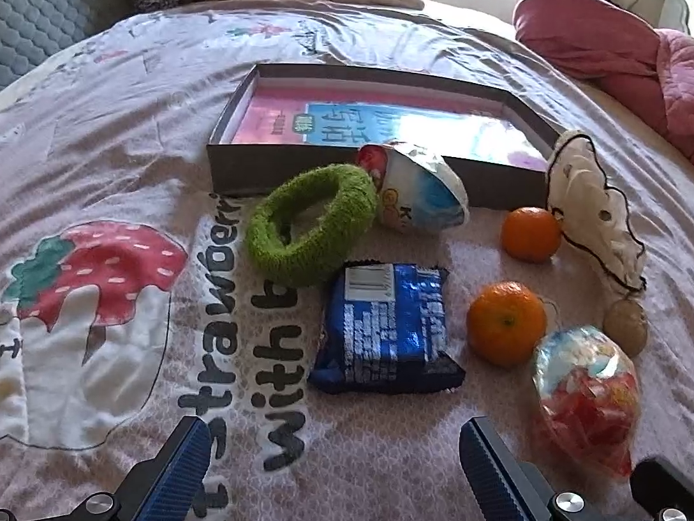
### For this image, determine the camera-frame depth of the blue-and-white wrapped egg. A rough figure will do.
Approximately 19 centimeters.

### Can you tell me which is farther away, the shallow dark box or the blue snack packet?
The shallow dark box, it's more distant.

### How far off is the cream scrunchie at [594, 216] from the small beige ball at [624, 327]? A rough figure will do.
Best guess: 6 centimeters.

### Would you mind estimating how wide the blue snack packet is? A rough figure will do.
Around 5 centimeters across.

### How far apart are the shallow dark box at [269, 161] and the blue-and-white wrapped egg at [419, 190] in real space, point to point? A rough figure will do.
10 centimeters

